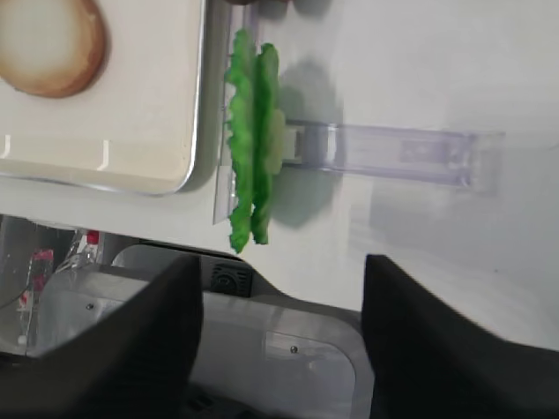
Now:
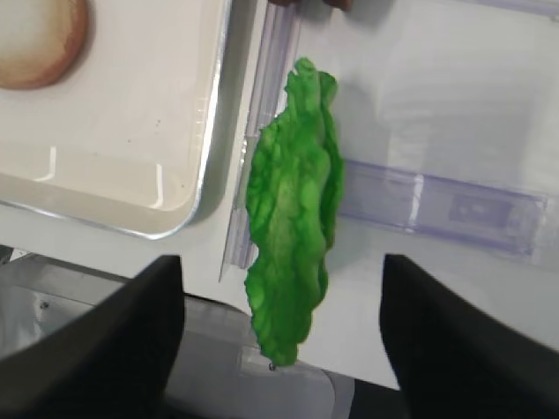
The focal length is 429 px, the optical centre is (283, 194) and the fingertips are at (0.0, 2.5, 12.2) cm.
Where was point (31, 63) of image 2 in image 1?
[64, 75]
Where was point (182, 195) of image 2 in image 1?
[183, 165]
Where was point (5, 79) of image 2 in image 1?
[45, 89]
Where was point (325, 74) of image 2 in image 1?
[273, 49]
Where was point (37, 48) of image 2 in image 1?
[68, 63]
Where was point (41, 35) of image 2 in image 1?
[70, 53]
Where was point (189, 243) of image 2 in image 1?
[189, 205]
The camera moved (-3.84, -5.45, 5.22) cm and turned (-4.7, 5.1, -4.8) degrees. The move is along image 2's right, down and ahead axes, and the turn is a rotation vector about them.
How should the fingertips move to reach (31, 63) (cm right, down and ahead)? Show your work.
Match in image 1: (64, 75)
Lens distortion: small
Without the rotation = (64, 75) rotated by (4.7, -5.1, 4.8) degrees = (19, 8)
Disparity in y = 8 - 63 = -55 px
Pixels from centre = 8 - 194 = -186 px
Depth = (focal length * move down - pixels from centre * move ahead) / disparity = (429 * (-5.45) - (-186) * 5.22) / (-55) = (-2338.05 - (-970.92)) / (-55) = -1367.13 / (-55) = 24.9 cm
Right of the camera ~ -14.4 cm
Down from the camera ~ -7.5 cm
From the fingertips = (right, down, depth) - fingertips = (-14.4, -7.5, 24.9) - (0.0, 2.5, 12.2) = (-14.4, -10.0, 12.7) cm
Between the fingers? no
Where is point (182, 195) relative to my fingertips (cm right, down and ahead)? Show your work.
Match in image 1: (183, 165)
Lens distortion: small
Without the rotation = (183, 165) rotated by (4.7, -5.1, 4.8) degrees = (145, 118)
Disparity in y = 118 - 195 = -77 px
Pixels from centre = 118 - 194 = -76 px
Depth = (focal length * move down - pixels from centre * move ahead) / disparity = (429 * (-5.45) - (-76) * 5.22) / (-77) = (-2338.05 - (-396.72)) / (-77) = -1941.33 / (-77) = 25.2 cm
Right of the camera = (x - centre x) * depth / focal length = (182 - 283) * 25.2 / 429 = -5.9 cm
Down from the camera = (y - centre y) * depth / focal length = (195 - 194) * 25.2 / 429 = 0.1 cm
From the fingertips = (right, down, depth) - fingertips = (-5.9, 0.1, 25.2) - (0.0, 2.5, 12.2) = (-5.9, -2.4, 13.0) cm
Between the fingers? no
